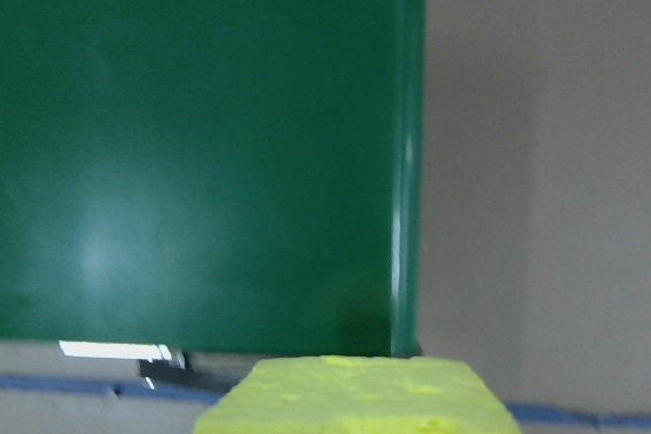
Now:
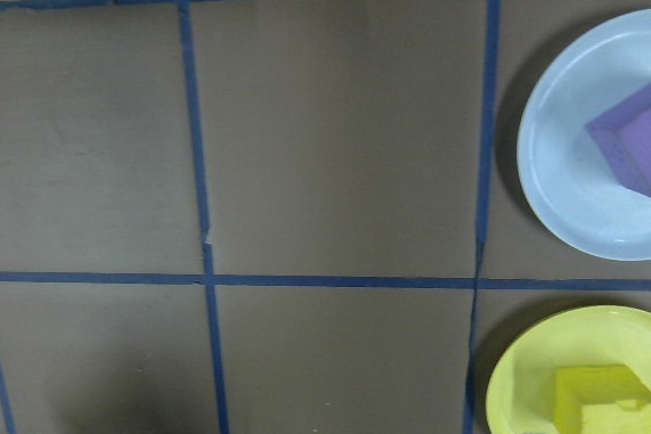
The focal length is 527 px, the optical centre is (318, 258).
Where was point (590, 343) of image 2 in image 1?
out of view
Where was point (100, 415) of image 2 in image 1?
out of view
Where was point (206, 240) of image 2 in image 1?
out of view
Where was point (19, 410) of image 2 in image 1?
out of view
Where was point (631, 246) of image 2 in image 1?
out of view
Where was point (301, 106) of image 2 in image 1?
out of view
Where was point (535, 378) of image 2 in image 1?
out of view
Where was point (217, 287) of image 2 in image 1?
out of view
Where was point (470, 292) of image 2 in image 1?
out of view
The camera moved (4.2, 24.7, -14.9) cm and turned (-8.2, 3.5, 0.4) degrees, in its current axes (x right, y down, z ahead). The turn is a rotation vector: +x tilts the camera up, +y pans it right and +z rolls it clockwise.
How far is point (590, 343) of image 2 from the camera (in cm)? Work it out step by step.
Match in image 1: out of view, so can't triangulate
Depth ≈ 46.2 cm
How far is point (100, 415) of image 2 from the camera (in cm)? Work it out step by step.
Match in image 1: out of view, so can't triangulate
Depth ≈ 55.6 cm
